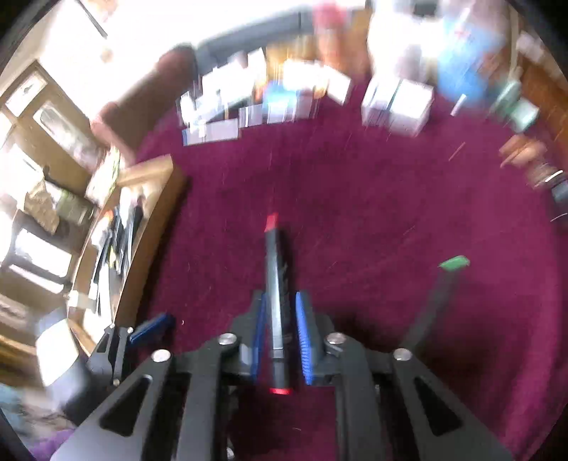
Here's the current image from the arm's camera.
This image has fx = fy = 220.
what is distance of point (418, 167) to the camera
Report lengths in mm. 187 millimeters.
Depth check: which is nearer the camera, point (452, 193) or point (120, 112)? Point (452, 193).
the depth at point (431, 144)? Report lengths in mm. 191 millimeters.
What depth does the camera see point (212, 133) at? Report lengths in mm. 328 millimeters.
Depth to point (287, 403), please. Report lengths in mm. 139 millimeters.
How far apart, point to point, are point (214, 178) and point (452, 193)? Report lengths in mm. 284 millimeters.
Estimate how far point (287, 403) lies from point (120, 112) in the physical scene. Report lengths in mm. 1491 millimeters.
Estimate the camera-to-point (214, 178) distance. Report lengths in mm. 276 millimeters.
